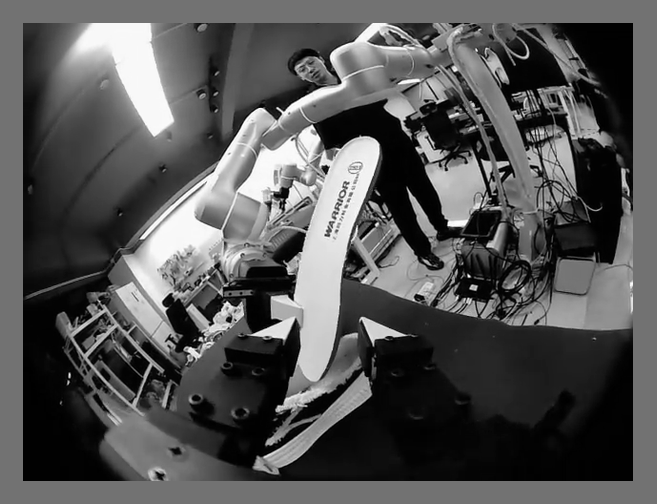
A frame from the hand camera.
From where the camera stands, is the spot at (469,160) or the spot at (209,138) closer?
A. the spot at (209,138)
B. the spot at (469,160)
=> B
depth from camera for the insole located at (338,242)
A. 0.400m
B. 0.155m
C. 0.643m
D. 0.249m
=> B
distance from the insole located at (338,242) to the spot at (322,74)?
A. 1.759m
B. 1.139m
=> B
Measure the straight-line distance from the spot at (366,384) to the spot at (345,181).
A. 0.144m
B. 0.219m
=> B
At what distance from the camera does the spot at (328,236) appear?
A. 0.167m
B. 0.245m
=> A
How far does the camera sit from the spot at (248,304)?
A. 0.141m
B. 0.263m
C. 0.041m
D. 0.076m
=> B
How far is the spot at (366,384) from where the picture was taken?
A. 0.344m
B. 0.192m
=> B
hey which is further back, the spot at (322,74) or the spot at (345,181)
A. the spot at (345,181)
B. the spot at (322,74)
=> B
